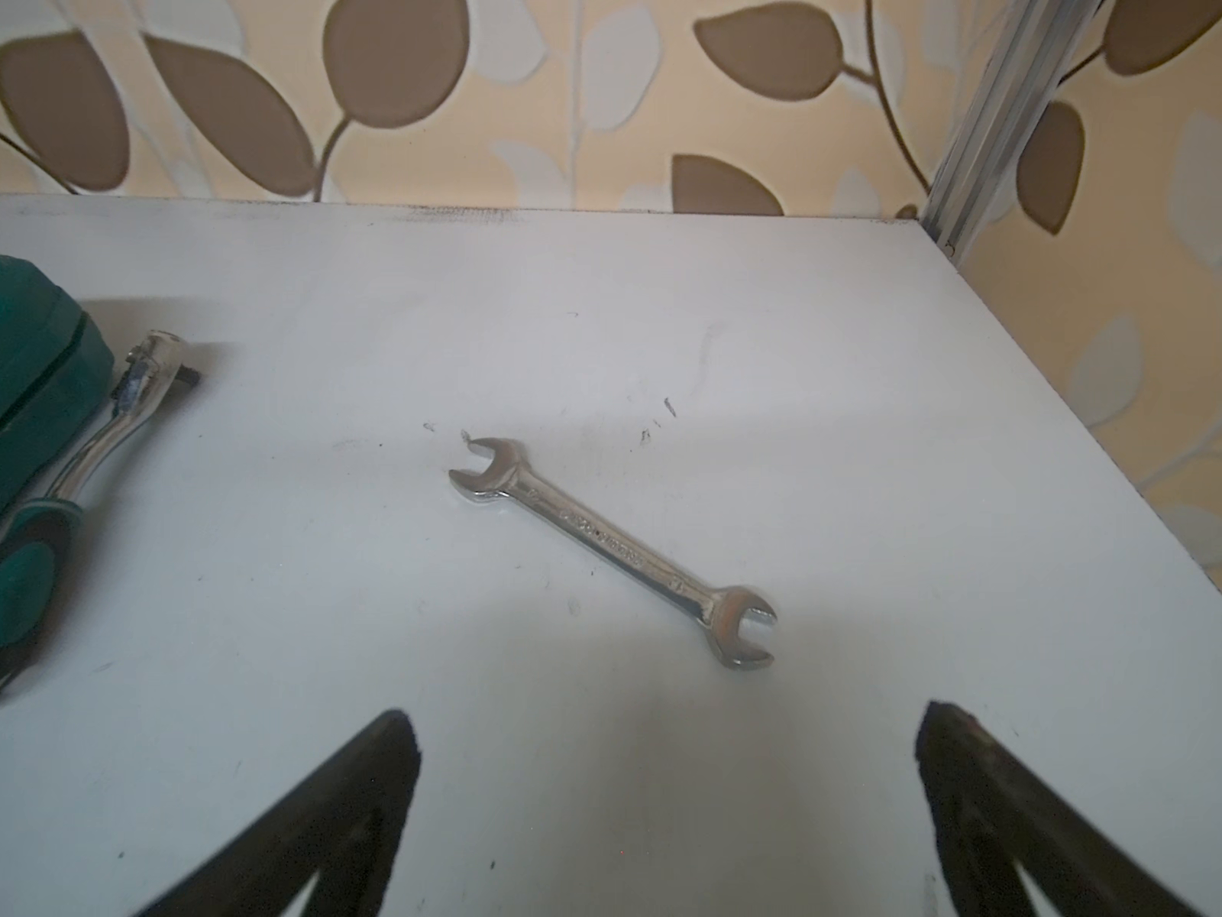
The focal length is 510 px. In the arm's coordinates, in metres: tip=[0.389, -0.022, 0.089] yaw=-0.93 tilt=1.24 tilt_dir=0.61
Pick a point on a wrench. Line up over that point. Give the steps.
Wrench: at (718, 609)
Going straight down, the gripper lands at: (636, 834)
Error right in the image ~ 0.027 m
Error up in the image ~ 0.062 m
Image right, in the arm's axes = (cos(yaw), sin(yaw)) = (cos(-0.93), sin(-0.93)) = (0.598, -0.802)
Image up, in the arm's axes = (-sin(yaw), cos(yaw)) = (0.802, 0.598)
Move = error right * image right + error up * image up = 0.027 * (0.598, -0.802) + 0.062 * (0.802, 0.598) = (0.066, 0.015) m
Target = tip + move = (0.389, -0.022) + (0.066, 0.015) = (0.455, -0.007) m
Length of the move = sqrt(0.066**2 + 0.015**2) = 0.068 m
Lined up to begin with (within 0.02 m)? 0.068 >= 0.02, so no
